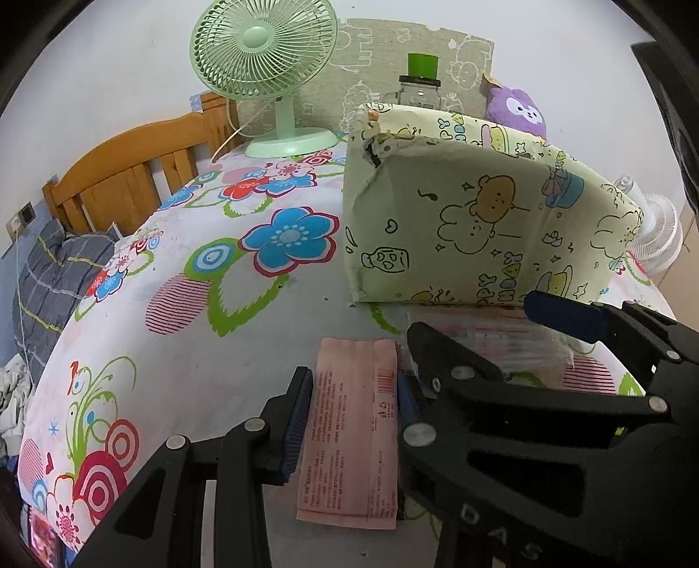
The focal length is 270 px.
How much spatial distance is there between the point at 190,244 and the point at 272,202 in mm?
96

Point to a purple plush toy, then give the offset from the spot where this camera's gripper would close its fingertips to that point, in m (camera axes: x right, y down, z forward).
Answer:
(518, 109), offset (0.327, -0.421, 0.217)

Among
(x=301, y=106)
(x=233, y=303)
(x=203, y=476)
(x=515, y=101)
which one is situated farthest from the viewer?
(x=301, y=106)

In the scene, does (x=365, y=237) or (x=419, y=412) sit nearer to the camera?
(x=419, y=412)

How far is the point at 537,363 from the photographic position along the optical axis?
12.8 centimetres

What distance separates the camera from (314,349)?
0.466 ft

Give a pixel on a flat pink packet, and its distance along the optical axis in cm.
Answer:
(352, 420), 10.5 cm

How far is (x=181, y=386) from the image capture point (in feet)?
0.401

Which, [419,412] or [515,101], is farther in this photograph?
[515,101]

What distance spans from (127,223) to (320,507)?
950 mm

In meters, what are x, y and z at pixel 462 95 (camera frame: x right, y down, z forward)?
(0.239, -0.459, 0.415)

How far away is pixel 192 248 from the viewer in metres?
0.208

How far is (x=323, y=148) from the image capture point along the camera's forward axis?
400mm

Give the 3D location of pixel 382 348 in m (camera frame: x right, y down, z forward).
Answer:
(0.015, 0.021, 0.132)

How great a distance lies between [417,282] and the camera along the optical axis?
0.456ft

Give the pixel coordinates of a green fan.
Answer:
(267,57)

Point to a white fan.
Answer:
(660, 232)

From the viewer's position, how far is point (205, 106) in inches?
15.71

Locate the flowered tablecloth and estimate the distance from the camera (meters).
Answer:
[175,306], 0.163 meters

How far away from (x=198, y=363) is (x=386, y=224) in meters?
0.125

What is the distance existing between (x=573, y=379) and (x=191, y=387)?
22.7 cm

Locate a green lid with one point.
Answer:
(422, 65)

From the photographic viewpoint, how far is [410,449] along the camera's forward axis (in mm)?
52
